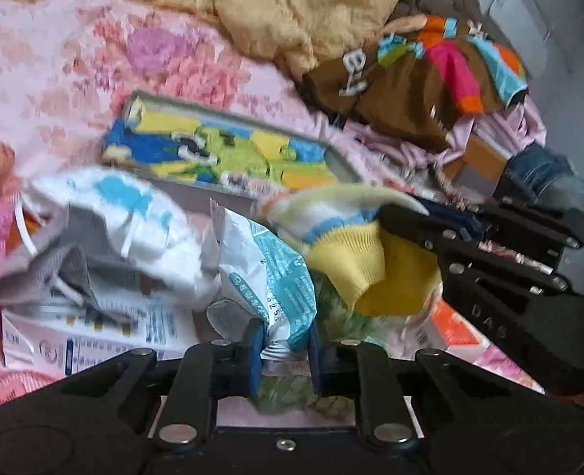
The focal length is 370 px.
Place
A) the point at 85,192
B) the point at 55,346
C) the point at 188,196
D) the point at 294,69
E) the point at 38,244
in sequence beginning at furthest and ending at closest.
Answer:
1. the point at 294,69
2. the point at 188,196
3. the point at 85,192
4. the point at 55,346
5. the point at 38,244

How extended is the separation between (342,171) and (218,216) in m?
0.465

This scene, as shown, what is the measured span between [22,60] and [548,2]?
8.900 ft

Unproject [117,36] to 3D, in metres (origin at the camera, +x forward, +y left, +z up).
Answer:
(0.498, 0.291, 0.338)

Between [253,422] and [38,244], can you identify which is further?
[253,422]

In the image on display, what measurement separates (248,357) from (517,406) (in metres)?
0.074

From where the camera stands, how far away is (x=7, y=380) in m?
0.124

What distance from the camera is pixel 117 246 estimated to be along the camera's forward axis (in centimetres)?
15.9

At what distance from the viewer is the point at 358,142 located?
2.322 ft

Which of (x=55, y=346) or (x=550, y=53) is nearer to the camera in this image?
(x=55, y=346)

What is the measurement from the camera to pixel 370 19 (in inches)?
29.42

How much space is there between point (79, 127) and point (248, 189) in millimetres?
209

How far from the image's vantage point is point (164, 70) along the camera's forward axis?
551mm

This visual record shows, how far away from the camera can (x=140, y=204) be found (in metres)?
0.220

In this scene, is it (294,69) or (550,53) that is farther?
(550,53)

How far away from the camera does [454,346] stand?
31.1 centimetres

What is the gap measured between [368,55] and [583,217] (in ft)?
2.196

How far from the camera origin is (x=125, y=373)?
0.080 meters

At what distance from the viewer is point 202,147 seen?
491 millimetres

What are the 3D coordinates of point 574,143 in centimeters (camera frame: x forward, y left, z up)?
(218.5, -222.8, 74.1)

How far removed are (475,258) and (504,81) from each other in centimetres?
70.7

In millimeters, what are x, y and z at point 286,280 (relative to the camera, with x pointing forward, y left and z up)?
(159, 3, -19)

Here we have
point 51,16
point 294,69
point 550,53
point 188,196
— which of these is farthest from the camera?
point 550,53
